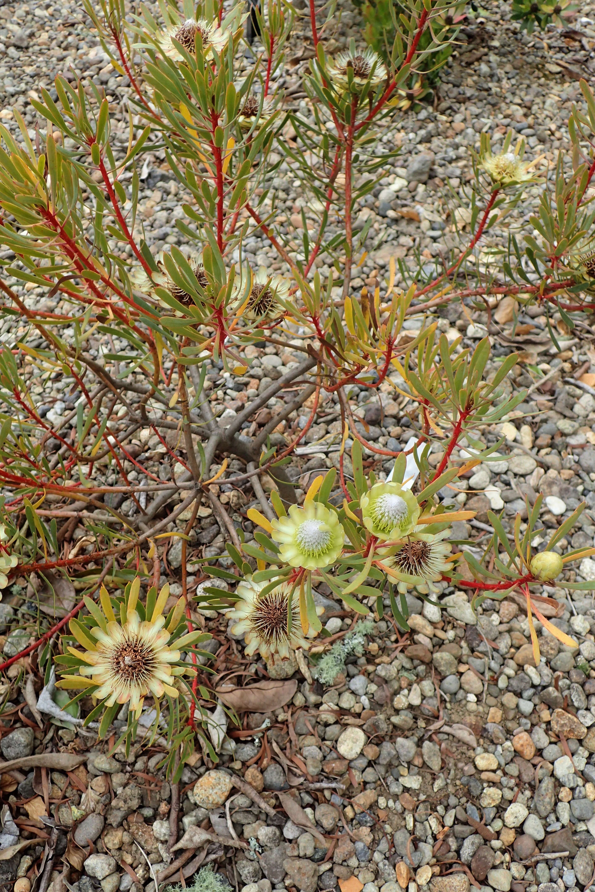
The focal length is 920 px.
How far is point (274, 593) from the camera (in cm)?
50.9
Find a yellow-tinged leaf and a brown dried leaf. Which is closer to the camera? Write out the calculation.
Yellow-tinged leaf: at (532, 632), depth ≈ 44.1 cm
Brown dried leaf: at (258, 696), depth ≈ 61.5 cm
Depths: 44.1 < 61.5
Answer: yellow-tinged leaf
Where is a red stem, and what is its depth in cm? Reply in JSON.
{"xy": [348, 200], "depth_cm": 57.6}
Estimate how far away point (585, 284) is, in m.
0.554
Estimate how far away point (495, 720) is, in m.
0.617
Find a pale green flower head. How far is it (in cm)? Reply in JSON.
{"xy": [309, 536], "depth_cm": 42.0}
